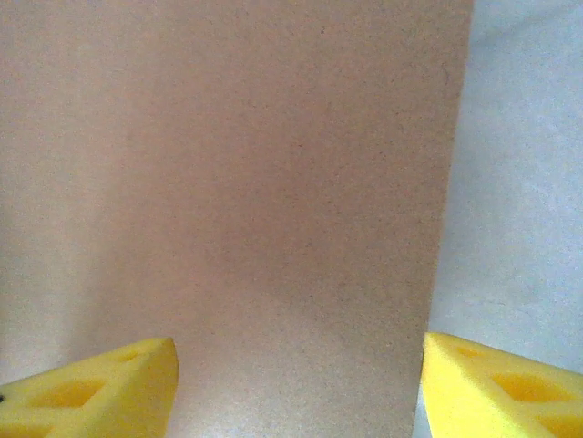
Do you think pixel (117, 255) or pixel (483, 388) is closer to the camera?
pixel (483, 388)

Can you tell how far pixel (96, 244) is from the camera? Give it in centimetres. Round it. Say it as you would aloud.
nineteen centimetres

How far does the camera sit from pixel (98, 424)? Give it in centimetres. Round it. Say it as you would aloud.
six centimetres

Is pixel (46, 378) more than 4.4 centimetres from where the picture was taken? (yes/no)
yes

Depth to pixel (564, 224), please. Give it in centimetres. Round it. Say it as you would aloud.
ten centimetres

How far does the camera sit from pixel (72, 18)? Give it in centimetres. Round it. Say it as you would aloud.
seventeen centimetres

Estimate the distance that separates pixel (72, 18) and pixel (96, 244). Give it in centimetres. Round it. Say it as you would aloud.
eleven centimetres

